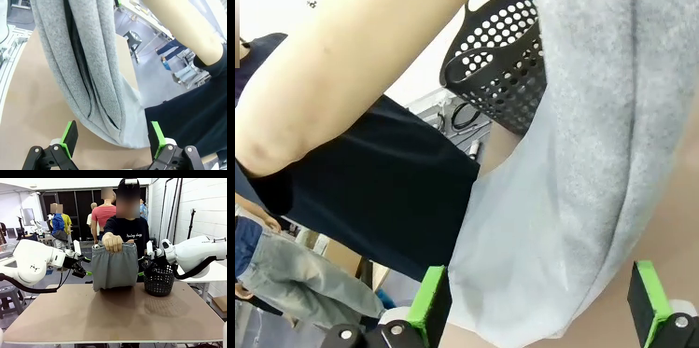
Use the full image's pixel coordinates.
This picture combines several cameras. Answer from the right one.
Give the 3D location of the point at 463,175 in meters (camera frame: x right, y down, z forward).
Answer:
(-0.008, 0.004, 0.704)

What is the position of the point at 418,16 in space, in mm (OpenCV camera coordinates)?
(-25, -78, 154)

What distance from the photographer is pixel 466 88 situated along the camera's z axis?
0.534 meters

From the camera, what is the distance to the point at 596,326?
38.4 centimetres

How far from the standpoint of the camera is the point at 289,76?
194 mm

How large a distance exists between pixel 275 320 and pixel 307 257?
254.1 cm

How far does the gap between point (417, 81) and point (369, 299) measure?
141.5 centimetres

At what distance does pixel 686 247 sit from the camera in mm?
352

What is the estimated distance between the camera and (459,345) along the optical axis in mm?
513

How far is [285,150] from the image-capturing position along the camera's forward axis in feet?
0.843

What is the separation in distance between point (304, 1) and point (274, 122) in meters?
2.480

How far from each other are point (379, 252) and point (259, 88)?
0.456m

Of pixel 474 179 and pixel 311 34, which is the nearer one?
pixel 311 34

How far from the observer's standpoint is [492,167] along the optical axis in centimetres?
68.9

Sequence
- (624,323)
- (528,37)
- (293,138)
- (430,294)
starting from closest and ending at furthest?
(430,294)
(293,138)
(624,323)
(528,37)

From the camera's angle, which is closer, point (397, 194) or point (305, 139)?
point (305, 139)

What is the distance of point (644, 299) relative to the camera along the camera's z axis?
0.100 meters

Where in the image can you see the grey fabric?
[622, 111]
